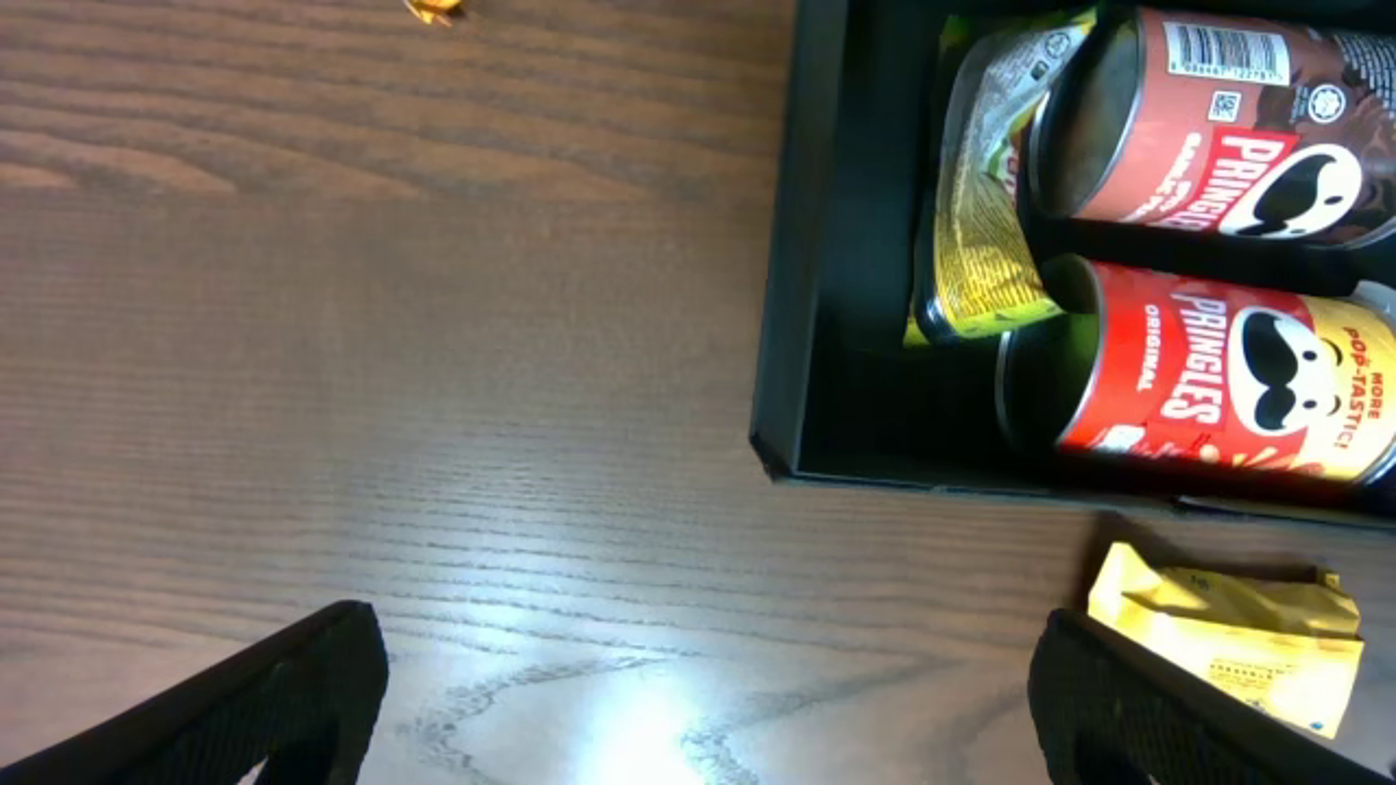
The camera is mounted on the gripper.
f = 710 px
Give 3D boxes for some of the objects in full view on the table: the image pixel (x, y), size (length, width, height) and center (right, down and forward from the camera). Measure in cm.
1. yellow snack packet: [982, 278], [10.6, 4.1, 4.9], [10.1, -7.3, 25.0] cm

